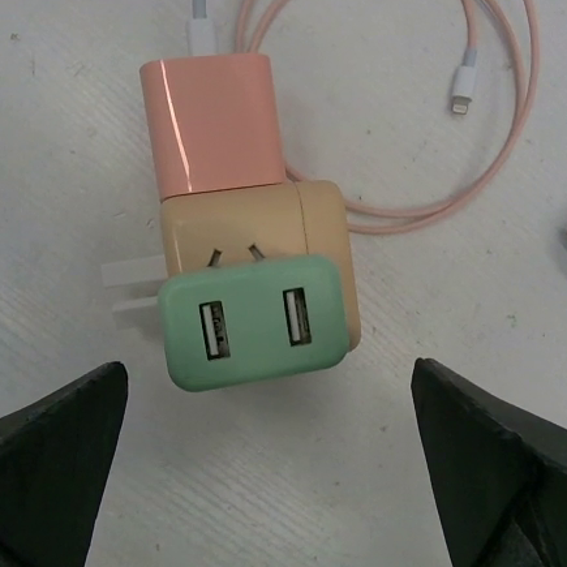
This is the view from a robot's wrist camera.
I'd like the distance from the camera to the green USB charger at pixel (267, 318). Tell me briefly.
The depth is 14 centimetres.

how long is the green USB charger at pixel (267, 318)
Tell me briefly.
That's around 5 centimetres.

The green USB charger at pixel (267, 318) — how wide is it in reality? Tell me briefly.
Something like 3 centimetres.

